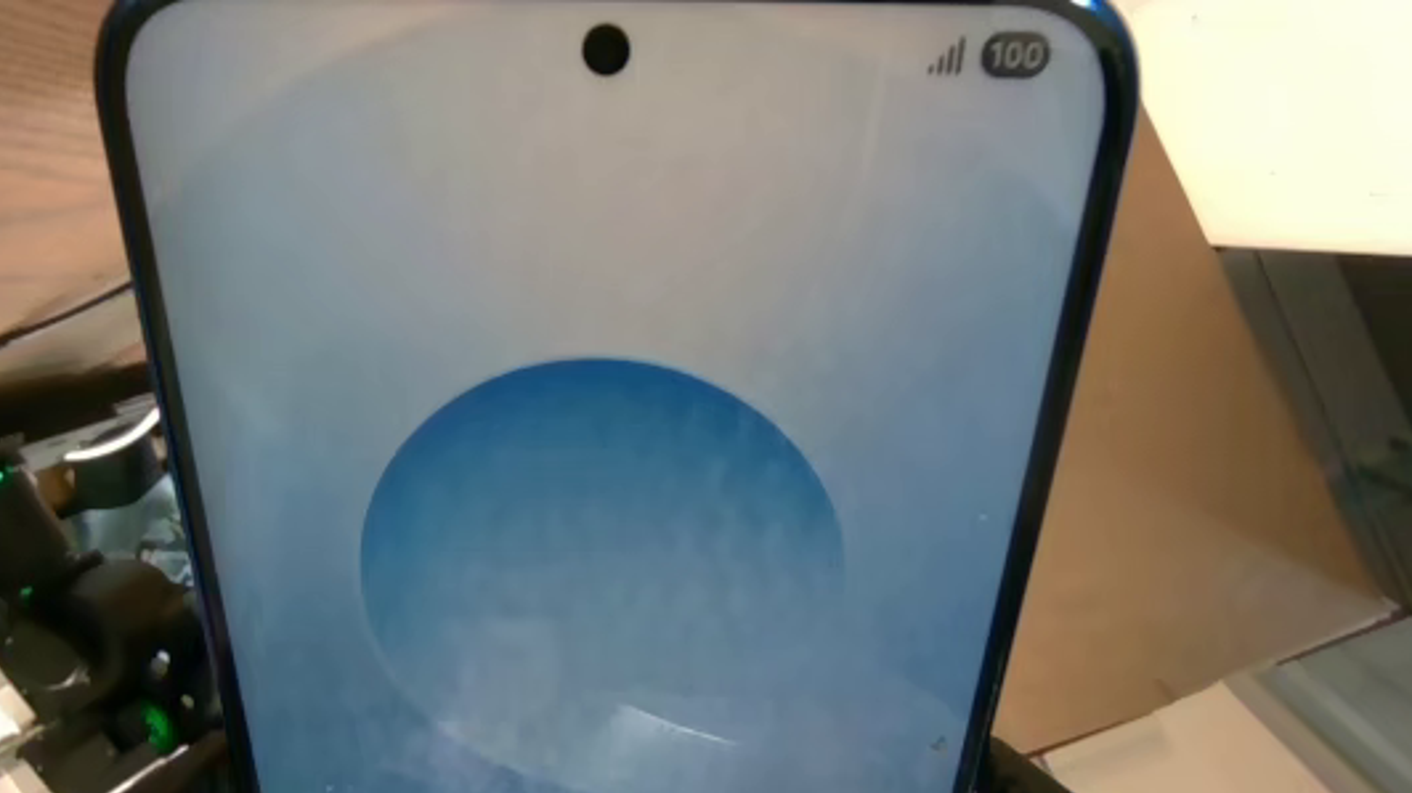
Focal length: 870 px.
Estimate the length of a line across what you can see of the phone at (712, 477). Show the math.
Real span ≈ 7.5 cm
Endpoints: (179, 477), (1049, 477)
Apparent span = 1049 − 179 = 870 px
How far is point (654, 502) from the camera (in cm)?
7.4
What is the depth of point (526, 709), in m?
0.08
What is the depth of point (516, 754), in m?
0.09
